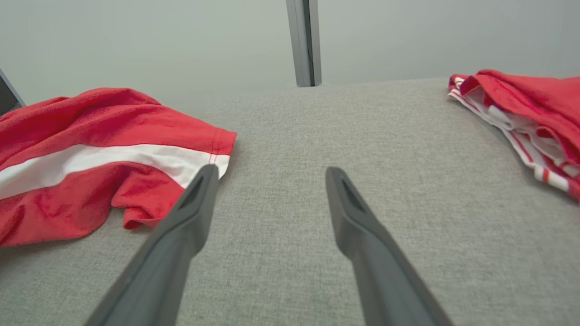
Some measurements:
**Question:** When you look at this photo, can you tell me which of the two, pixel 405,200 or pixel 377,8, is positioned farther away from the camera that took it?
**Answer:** pixel 377,8

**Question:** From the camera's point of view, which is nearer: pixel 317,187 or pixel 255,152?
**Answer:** pixel 317,187

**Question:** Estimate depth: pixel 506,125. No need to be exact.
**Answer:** 24 centimeters

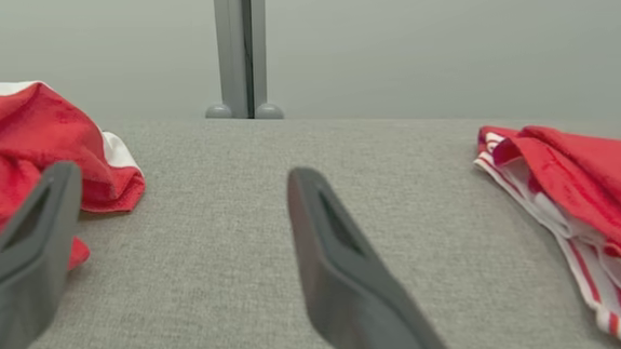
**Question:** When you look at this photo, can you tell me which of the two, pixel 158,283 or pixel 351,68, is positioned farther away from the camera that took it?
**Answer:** pixel 351,68

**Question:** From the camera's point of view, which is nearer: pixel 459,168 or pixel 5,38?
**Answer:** pixel 459,168

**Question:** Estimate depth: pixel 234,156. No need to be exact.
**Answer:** 39 centimeters

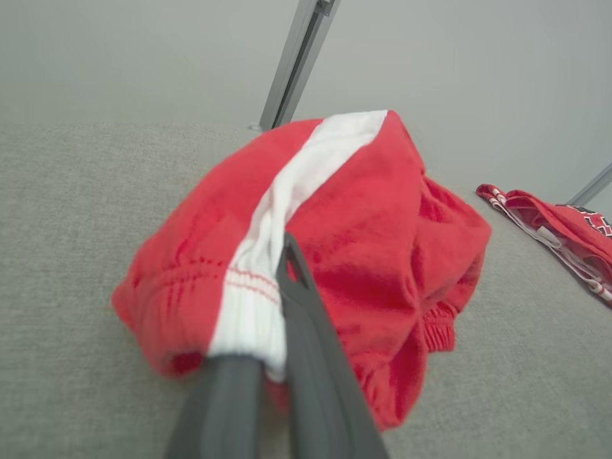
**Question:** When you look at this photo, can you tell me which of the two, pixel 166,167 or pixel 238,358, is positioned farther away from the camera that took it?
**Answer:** pixel 166,167

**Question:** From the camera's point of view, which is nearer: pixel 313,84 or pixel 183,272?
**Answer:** pixel 183,272

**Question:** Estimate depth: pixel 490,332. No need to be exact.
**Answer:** 23 centimeters

